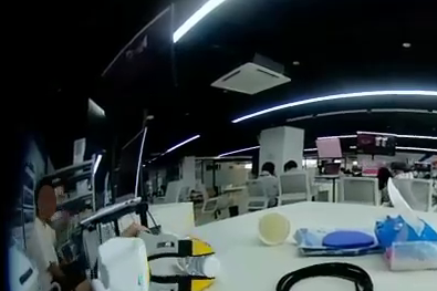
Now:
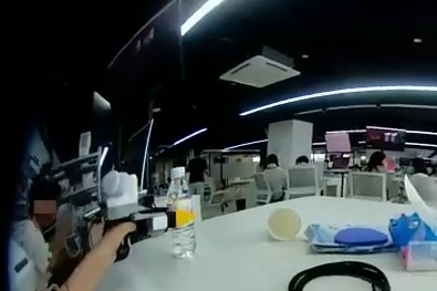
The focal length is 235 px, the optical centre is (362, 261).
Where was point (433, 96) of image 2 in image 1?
[423, 100]
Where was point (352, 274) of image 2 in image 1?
[337, 275]
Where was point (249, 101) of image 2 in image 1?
[241, 108]
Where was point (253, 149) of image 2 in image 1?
[246, 156]
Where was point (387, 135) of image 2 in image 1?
[378, 140]
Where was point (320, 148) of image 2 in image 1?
[311, 154]
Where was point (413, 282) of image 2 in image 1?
[397, 281]
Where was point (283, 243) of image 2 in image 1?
[273, 247]
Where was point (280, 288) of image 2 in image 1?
[269, 289]
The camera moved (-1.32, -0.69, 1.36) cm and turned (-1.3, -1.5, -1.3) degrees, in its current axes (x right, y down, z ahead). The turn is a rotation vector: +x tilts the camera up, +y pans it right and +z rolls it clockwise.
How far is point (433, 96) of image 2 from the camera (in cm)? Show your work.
Same point in image 1: (423, 100)
Lens distortion: too large to triangulate
Depth ≈ 400.0 cm
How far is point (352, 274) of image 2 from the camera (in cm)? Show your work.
Same point in image 1: (337, 275)
Lens distortion: small
Without the rotation = (337, 275) rotated by (1.3, 1.5, 1.3) degrees = (343, 269)
Shift in x = 343 - 352 = -9 px, too small to triangulate
Depth ≈ 33.7 cm
